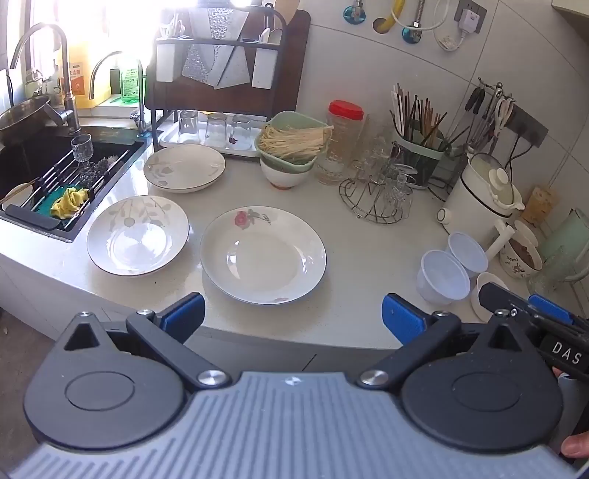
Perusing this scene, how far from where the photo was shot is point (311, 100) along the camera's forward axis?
0.689m

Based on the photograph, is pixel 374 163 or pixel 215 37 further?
pixel 374 163

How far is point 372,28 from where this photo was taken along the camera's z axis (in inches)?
21.29

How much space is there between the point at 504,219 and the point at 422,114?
339 mm

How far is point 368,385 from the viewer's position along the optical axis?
0.058 meters

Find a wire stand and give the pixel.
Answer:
(379, 192)

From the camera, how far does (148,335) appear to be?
75 millimetres

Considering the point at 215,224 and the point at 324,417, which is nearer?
the point at 324,417

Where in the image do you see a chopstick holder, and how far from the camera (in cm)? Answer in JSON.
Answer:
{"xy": [420, 158], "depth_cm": 68.1}

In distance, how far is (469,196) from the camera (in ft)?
1.799

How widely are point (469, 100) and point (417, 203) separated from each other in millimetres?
345

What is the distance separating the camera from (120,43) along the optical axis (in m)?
0.606

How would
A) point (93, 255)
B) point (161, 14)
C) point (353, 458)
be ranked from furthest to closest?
1. point (161, 14)
2. point (93, 255)
3. point (353, 458)

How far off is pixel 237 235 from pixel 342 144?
0.320 metres

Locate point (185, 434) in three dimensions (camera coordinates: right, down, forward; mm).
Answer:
(-21, 39, 40)

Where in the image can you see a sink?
(55, 158)

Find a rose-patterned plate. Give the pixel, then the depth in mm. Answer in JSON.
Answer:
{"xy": [263, 254], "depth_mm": 462}

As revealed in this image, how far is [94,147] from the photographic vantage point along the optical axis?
632mm

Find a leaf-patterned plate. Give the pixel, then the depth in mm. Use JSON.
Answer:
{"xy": [138, 236], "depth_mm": 433}

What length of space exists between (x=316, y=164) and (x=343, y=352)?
42.7 centimetres

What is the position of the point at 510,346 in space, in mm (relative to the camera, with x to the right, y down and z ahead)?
(75, 39, 68)

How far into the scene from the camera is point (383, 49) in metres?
0.575
